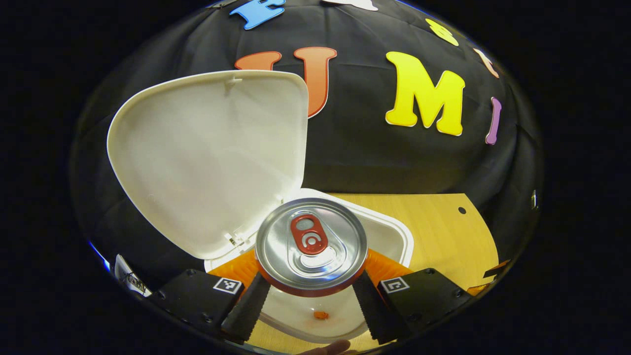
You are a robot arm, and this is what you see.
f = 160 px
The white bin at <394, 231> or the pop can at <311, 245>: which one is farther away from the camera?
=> The white bin.
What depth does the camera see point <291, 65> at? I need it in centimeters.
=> It's roughly 33.2cm from the lens.
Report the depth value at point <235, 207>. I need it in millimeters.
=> 139mm.
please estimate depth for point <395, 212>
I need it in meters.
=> 0.532m or so.
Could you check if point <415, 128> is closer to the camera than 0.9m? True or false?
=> True.
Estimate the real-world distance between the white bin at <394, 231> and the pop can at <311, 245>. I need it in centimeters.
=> About 13.0cm, straight-line.
